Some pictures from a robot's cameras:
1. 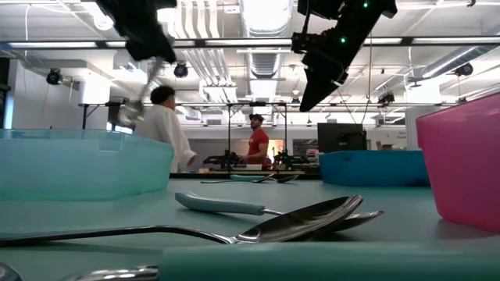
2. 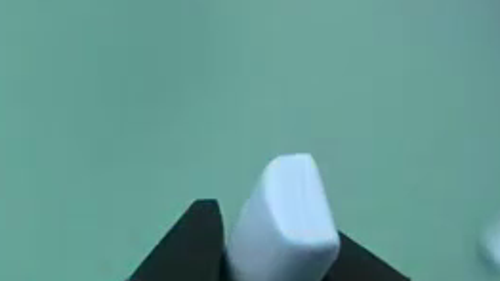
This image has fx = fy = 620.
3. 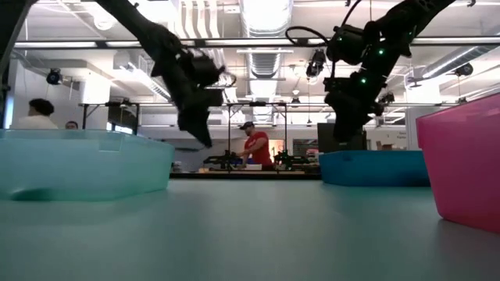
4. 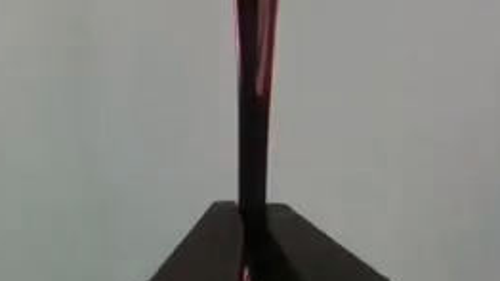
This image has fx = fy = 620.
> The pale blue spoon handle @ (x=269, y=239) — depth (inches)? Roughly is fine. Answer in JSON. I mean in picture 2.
{"answer_in": 3}
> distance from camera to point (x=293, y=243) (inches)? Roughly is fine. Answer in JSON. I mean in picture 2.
{"answer_in": 3}
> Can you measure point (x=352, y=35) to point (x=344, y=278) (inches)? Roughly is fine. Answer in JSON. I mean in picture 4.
{"answer_in": 5}
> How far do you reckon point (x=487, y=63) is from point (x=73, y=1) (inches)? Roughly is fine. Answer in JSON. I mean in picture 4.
{"answer_in": 5}
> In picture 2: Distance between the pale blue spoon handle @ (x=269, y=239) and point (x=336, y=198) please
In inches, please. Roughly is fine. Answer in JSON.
{"answer_in": 10}
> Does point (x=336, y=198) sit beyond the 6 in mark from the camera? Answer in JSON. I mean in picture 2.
{"answer": true}
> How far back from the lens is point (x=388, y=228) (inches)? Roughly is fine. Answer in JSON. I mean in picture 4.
{"answer_in": 8}
